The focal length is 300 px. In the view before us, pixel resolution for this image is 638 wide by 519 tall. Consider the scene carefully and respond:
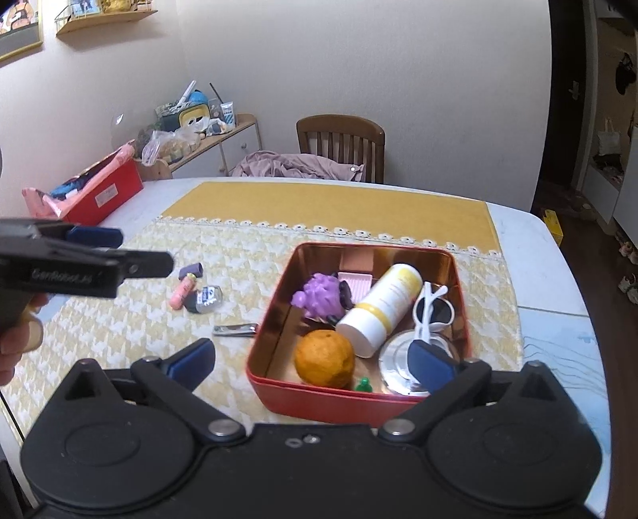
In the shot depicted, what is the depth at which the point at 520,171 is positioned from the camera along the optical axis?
98.2 centimetres

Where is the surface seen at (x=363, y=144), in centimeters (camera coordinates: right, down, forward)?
(19.4, -50.0, 107.2)

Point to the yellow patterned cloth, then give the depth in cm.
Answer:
(331, 204), 54.1 cm

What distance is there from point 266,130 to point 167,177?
62.1 centimetres

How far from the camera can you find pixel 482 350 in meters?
0.27

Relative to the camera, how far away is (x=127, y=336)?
34.2 cm

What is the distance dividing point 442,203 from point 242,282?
384 millimetres

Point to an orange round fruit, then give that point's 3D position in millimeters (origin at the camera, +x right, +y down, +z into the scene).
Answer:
(325, 359), at (10, 70, 232)

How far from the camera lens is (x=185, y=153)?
0.89 m

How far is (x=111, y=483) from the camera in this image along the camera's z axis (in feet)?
0.11

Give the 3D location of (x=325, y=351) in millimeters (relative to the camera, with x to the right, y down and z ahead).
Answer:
(10, 64, 236)

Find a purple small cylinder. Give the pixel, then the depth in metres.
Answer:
(192,272), 0.415 metres

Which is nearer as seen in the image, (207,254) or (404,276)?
(404,276)

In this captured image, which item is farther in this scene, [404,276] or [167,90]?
[167,90]

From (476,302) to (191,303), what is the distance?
362mm

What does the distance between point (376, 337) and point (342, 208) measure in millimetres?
316

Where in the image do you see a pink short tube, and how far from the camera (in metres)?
(182, 294), 0.380 metres

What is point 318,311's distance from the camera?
0.30m

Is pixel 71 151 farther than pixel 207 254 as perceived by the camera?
Yes

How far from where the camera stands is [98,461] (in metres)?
0.04

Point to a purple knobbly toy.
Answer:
[317,298]

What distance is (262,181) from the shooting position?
0.67 metres
